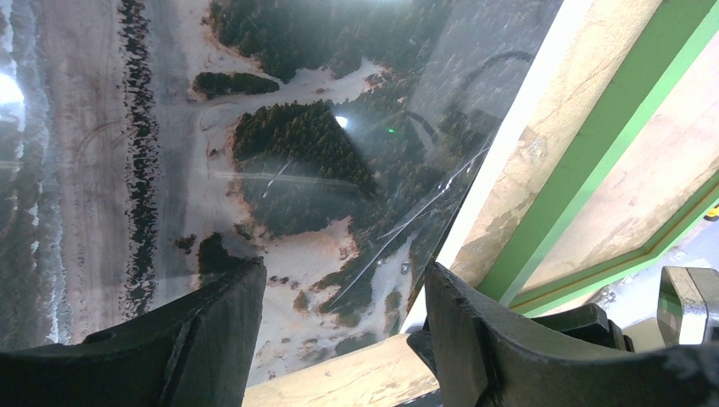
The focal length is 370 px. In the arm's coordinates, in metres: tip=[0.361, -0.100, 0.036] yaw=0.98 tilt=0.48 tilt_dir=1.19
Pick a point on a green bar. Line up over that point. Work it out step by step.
Green bar: at (680, 30)
Spot straight below the gripper: (331, 241)
Offset right in the image: about 0.162 m
Offset up in the image: about 0.071 m
Image right, in the arm's axes = (cos(yaw), sin(yaw)) = (cos(0.98), sin(0.98)) = (0.557, 0.830)
Image up, in the arm's axes = (-sin(yaw), cos(yaw)) = (-0.830, 0.557)
Move = offset right * image right + offset up * image up = 0.162 * (0.557, 0.830) + 0.071 * (-0.830, 0.557) = (0.031, 0.174) m
Target = tip + move = (0.361, -0.100) + (0.031, 0.174) = (0.392, 0.074) m
Length of the move = sqrt(0.031^2 + 0.174^2) = 0.177 m
Lined up to begin with (within 0.02 m)? 0.177 >= 0.02, so no
